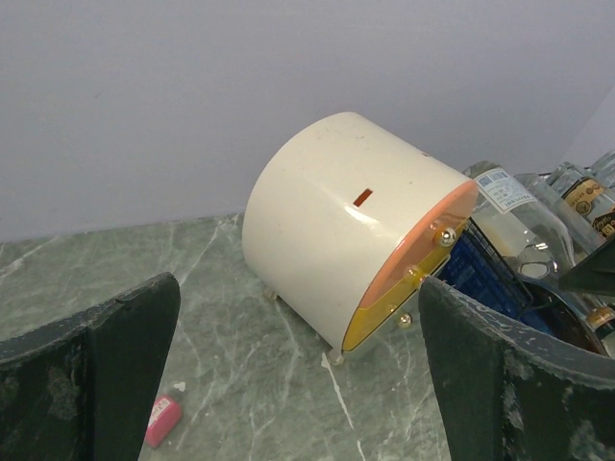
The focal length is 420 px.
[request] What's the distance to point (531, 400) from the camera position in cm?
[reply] 7.1 centimetres
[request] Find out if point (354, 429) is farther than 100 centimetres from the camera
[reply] No
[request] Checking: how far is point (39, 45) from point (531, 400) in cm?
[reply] 53.9 centimetres
